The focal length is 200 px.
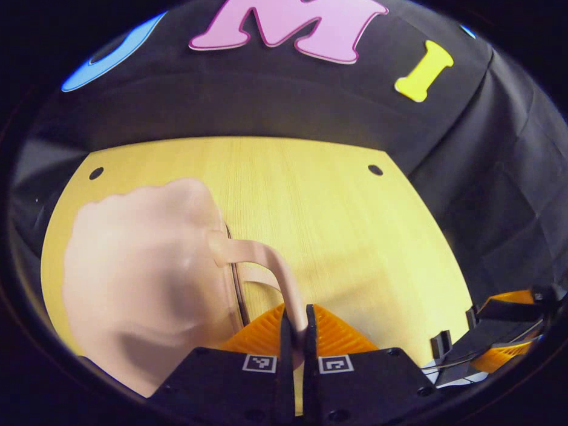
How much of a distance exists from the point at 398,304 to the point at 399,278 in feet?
0.20

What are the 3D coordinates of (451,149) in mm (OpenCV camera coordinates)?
(533, -242, 417)

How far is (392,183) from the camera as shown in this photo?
19.14 inches

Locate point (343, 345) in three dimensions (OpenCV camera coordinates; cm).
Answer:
(2.8, 7.5, 7.1)

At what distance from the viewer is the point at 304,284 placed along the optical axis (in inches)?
10.77

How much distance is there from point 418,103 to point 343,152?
11.62 inches

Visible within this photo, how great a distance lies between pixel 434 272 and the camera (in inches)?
12.67

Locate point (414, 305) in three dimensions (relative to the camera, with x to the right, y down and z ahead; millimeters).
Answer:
(244, 199, 265)

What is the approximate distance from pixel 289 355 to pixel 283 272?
0.06m

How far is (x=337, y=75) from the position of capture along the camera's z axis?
313 mm

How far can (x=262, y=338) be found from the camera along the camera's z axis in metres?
0.08

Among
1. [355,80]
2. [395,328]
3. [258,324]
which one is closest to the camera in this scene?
[258,324]

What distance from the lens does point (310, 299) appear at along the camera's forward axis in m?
0.26

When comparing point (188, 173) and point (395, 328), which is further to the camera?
point (188, 173)

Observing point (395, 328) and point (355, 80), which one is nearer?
point (395, 328)

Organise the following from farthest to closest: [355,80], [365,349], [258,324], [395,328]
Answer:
[355,80]
[395,328]
[258,324]
[365,349]

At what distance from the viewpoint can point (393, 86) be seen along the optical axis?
12.66 inches

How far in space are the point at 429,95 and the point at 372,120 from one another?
211mm

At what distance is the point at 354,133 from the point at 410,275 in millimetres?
449

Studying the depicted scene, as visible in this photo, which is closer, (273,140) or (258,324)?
(258,324)

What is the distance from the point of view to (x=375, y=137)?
0.51 meters

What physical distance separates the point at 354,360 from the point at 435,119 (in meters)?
0.67

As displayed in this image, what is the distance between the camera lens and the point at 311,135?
0.49 m
